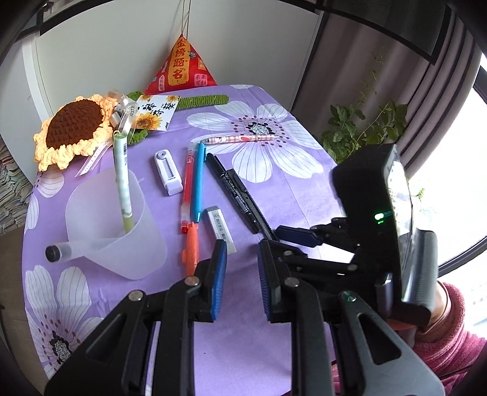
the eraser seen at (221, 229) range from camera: 20 cm
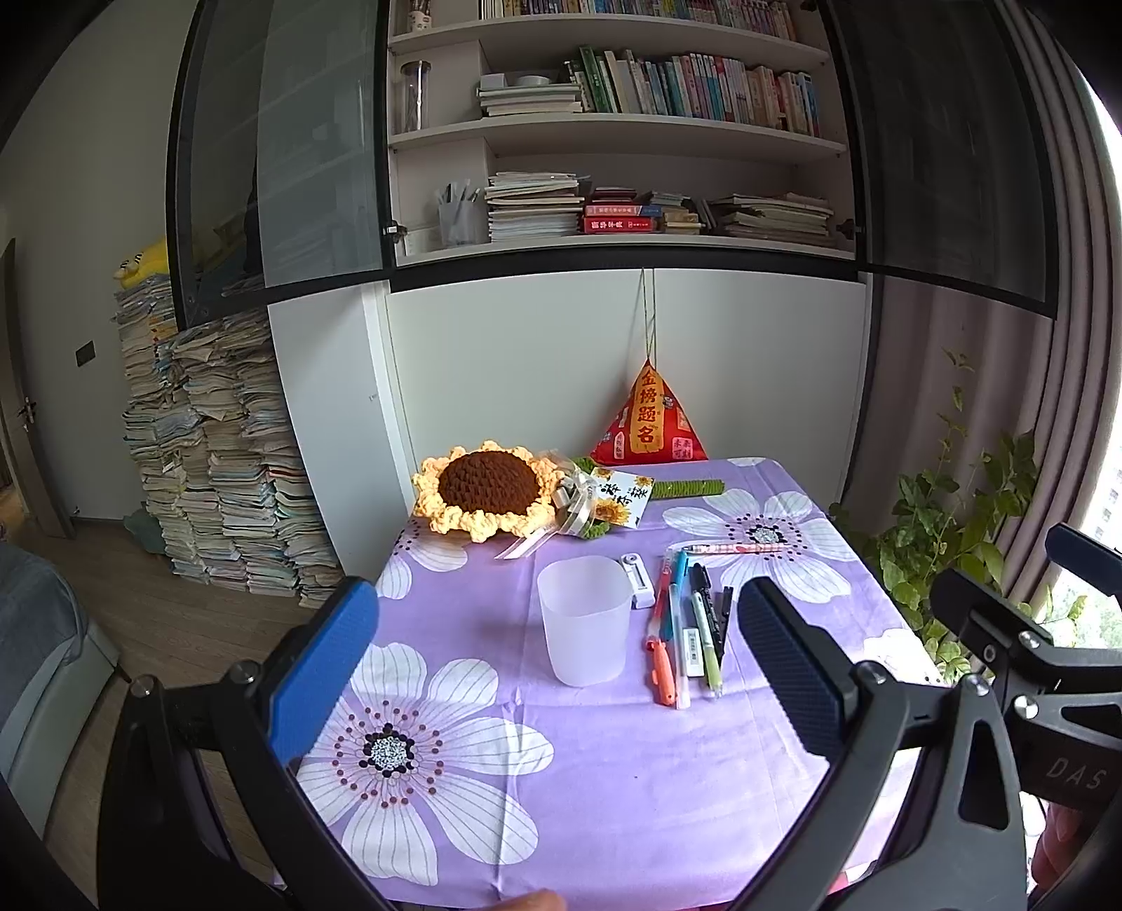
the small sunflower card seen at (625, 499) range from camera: 56 cm
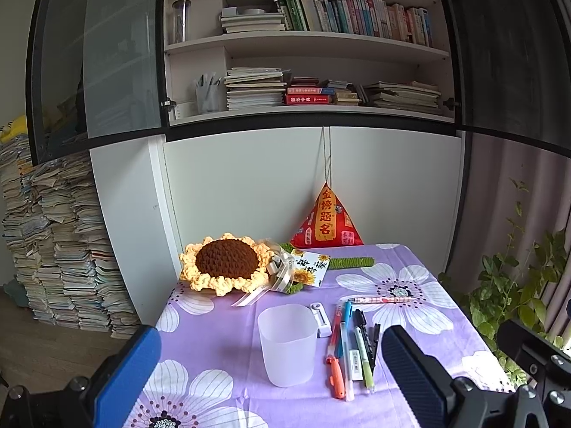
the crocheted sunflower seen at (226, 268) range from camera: 51 cm
